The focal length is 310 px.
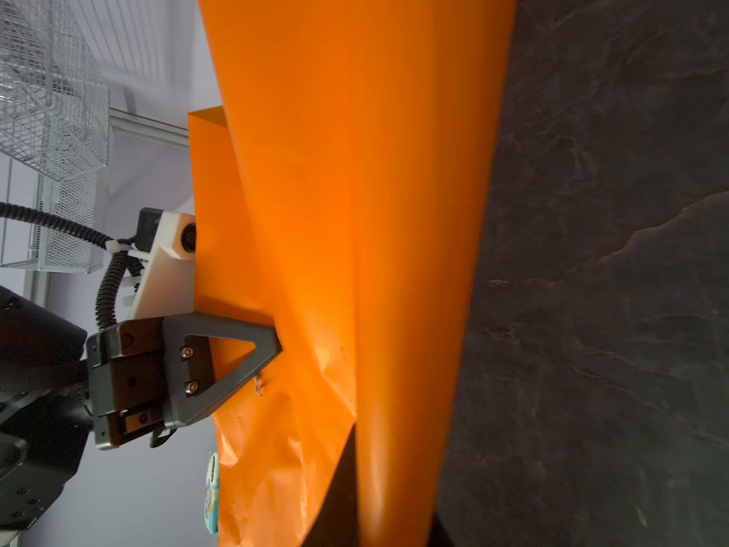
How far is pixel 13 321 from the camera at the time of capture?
0.20 meters

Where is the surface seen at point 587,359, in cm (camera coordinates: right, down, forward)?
(9.7, 3.5, 13.2)

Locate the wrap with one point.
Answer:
(383, 237)

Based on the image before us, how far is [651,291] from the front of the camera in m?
0.11

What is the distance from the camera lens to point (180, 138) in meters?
0.69

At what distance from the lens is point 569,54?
0.14m

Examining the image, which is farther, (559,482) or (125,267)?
(125,267)

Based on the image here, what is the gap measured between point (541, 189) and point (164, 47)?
1.663ft

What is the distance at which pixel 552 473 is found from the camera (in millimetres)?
142

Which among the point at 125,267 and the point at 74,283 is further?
the point at 74,283

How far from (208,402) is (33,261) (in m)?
0.54

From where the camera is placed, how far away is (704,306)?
0.335 ft

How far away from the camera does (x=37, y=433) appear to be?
0.23 meters

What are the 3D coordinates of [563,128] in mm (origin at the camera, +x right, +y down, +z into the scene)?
(98, -67, 145)

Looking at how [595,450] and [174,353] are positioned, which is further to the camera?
[174,353]

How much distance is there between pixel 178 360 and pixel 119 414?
0.126 ft

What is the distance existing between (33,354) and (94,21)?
398mm

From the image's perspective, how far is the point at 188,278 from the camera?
0.23 metres
